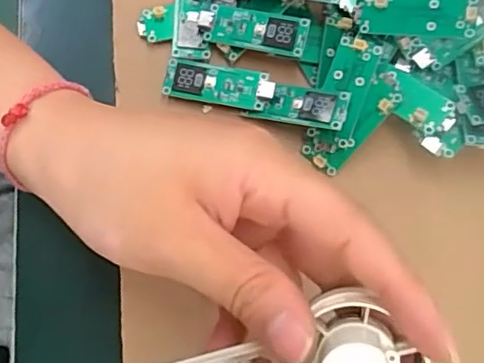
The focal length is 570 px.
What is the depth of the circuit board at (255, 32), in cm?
26.8
